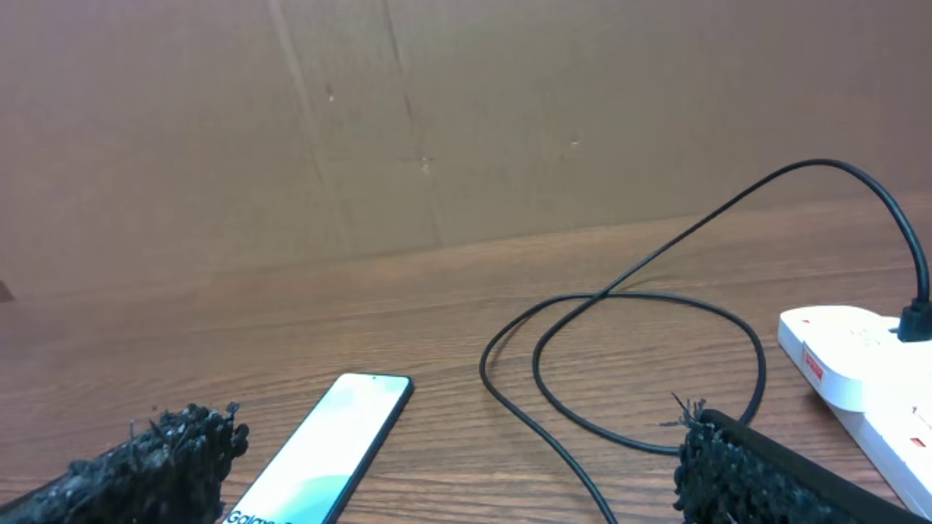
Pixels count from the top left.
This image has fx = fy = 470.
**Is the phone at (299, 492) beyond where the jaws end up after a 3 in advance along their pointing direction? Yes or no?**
yes

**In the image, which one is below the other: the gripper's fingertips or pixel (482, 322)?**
In the image, the gripper's fingertips are below pixel (482, 322).

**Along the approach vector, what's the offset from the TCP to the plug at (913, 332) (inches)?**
Still 5.7 in.

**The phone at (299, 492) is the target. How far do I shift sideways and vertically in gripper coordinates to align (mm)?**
It's 110 mm left and 203 mm down in the gripper's frame.

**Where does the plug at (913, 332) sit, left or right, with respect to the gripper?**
Confirmed: right.

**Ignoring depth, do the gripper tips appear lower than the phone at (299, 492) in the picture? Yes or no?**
No.

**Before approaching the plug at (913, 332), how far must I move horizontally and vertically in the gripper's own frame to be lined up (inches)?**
To center the plug at (913, 332) on the tool axis, the gripper moves 9.6 in right and 2.7 in down.

